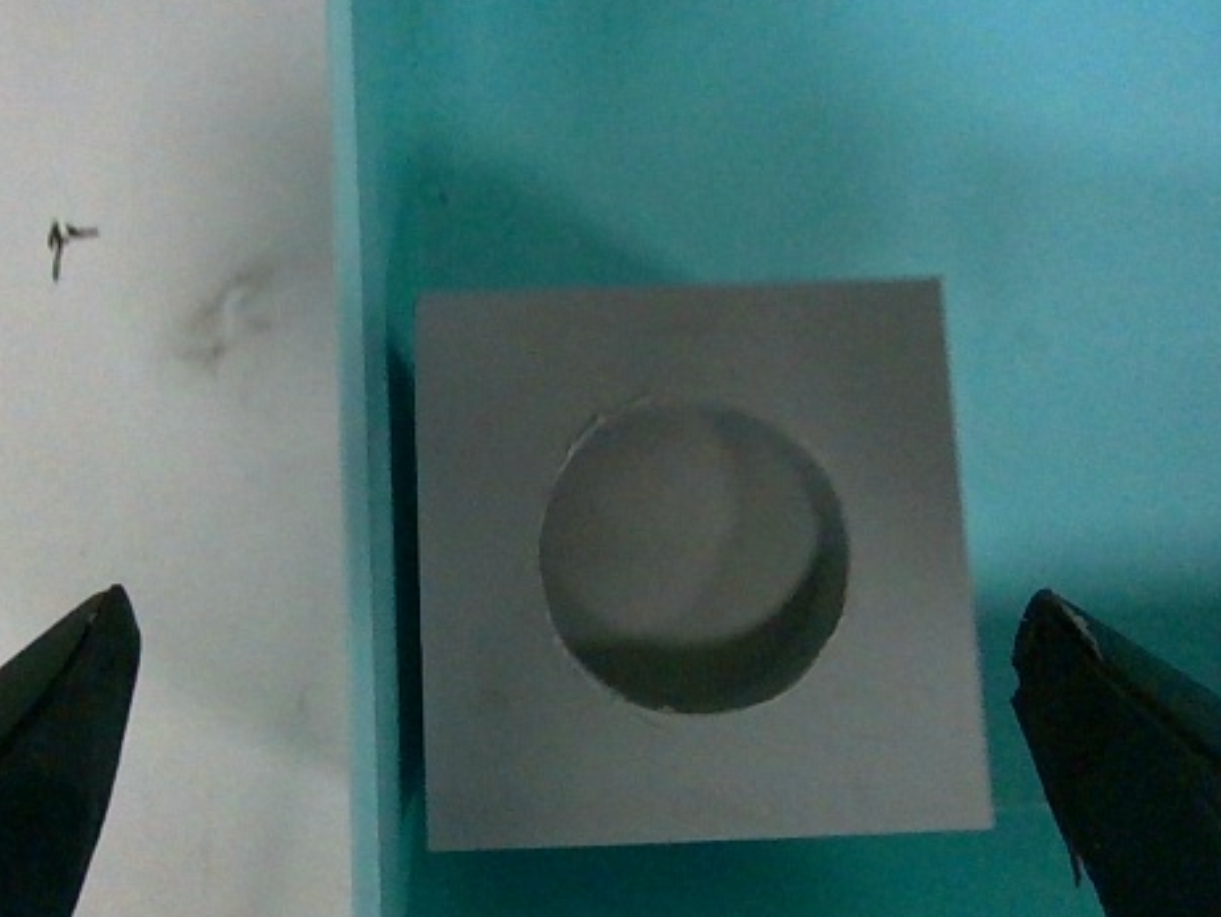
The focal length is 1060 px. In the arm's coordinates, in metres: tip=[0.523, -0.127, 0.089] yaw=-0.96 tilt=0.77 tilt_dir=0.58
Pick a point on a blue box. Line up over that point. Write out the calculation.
Blue box: at (714, 6)
Spot straight below the gripper: (494, 620)
Error right in the image ≈ 0.058 m
Error up in the image ≈ 0.153 m
Image right, in the arm's axes = (cos(yaw), sin(yaw)) = (cos(-0.96), sin(-0.96)) = (0.574, -0.819)
Image up, in the arm's axes = (-sin(yaw), cos(yaw)) = (0.819, 0.574)
Move = error right × image right + error up × image up = 0.058 × (0.574, -0.819) + 0.153 × (0.819, 0.574) = (0.159, 0.040) m
Goal = tip + move = (0.523, -0.127) + (0.159, 0.040) = (0.682, -0.087) m
Distance to move = √(0.159² + 0.040²) = 0.164 m
Lined up already (within 0.02 m)? 0.164 ≥ 0.02, so no
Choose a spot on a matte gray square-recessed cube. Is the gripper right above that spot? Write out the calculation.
Matte gray square-recessed cube: at (699, 627)
Spot straight below the gripper: (494, 620)
Error right in the image ≈ 0.034 m
Error up in the image ≈ 0.000 m
Image right, in the arm's axes = (cos(yaw), sin(yaw)) = (cos(-0.96), sin(-0.96)) = (0.574, -0.819)
Image up, in the arm's axes = (-sin(yaw), cos(yaw)) = (0.819, 0.574)
Move = error right × image right + error up × image up = 0.034 × (0.574, -0.819) + 0.000 × (0.819, 0.574) = (0.020, -0.028) m
Goal = tip + move = (0.523, -0.127) + (0.020, -0.028) = (0.543, -0.155) m
Distance to move = √(0.020² + (-0.028)²) = 0.034 m
Lined up (within 0.02 m)? 0.034 ≥ 0.02, so no
